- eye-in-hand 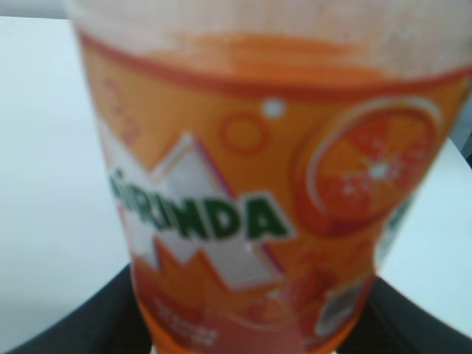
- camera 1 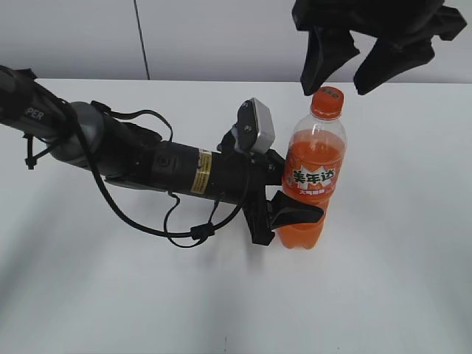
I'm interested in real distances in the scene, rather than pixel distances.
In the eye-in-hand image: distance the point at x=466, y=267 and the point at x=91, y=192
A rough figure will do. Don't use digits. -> Twenty-three centimetres.
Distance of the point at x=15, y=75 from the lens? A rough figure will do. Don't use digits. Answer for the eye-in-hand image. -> Thirty-five centimetres.
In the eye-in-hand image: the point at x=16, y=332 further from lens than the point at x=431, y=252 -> No.
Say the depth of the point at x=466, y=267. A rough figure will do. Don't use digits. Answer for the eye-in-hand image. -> Twenty-one centimetres.
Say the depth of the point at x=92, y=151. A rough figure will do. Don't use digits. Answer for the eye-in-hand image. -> Twenty-seven centimetres.
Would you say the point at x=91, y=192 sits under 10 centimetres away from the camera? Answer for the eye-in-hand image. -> No.
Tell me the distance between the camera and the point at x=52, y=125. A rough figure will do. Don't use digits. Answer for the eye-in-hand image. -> Twenty-nine centimetres.
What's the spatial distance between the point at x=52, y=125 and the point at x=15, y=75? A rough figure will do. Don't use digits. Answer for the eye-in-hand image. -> Ten centimetres.
